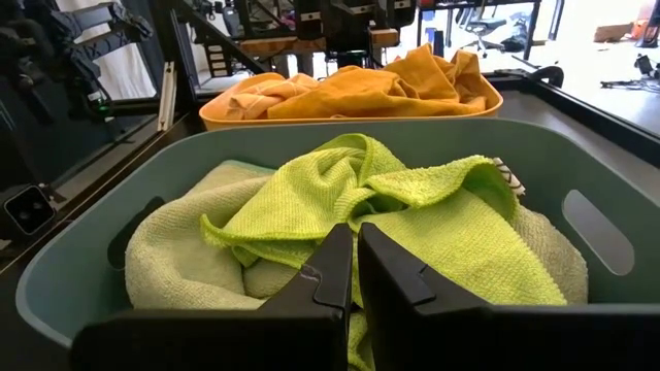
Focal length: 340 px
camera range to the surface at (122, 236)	23.1 cm.
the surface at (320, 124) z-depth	27.7 cm.
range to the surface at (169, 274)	17.8 cm.
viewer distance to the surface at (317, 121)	28.8 cm.
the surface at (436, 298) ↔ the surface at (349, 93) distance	24.8 cm.
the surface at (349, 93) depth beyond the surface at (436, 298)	22.7 cm.
